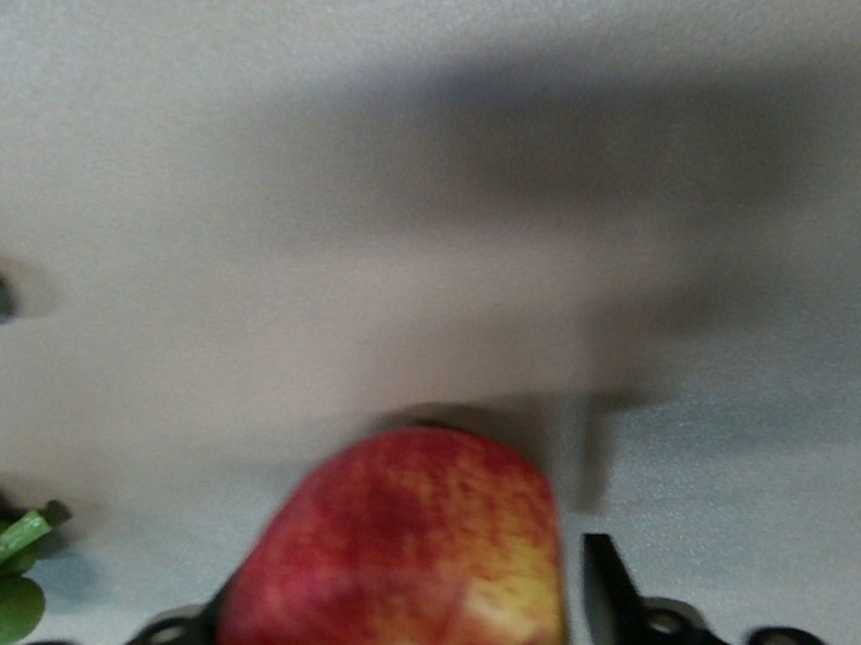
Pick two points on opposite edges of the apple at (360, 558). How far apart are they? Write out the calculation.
Real span ~ 6.1 cm
Opposite edges: (246, 558), (559, 558)
Span in pixels = 559 - 246 = 313 px
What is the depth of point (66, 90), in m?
0.115
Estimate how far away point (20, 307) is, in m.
0.145
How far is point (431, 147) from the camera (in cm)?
10.9
